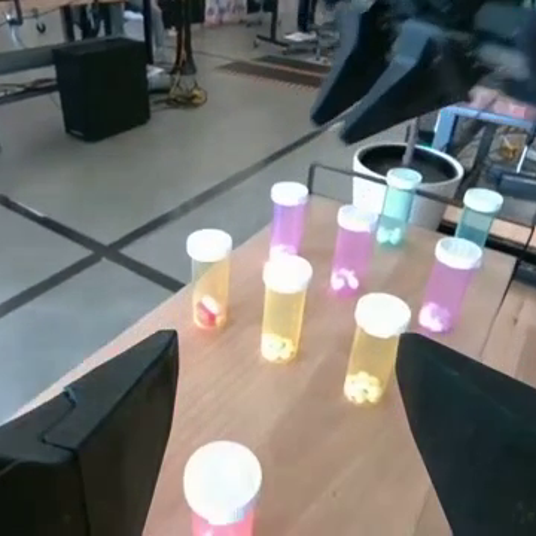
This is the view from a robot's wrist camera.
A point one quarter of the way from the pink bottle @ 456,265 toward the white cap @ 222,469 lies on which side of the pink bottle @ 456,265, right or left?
Left
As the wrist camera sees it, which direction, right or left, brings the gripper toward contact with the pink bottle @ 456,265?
Right
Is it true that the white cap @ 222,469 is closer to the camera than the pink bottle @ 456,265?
Yes
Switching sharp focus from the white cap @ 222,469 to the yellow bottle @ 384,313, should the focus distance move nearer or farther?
Farther
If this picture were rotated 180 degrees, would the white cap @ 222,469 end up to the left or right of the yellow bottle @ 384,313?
Right
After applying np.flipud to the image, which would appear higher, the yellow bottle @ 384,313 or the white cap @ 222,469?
The white cap
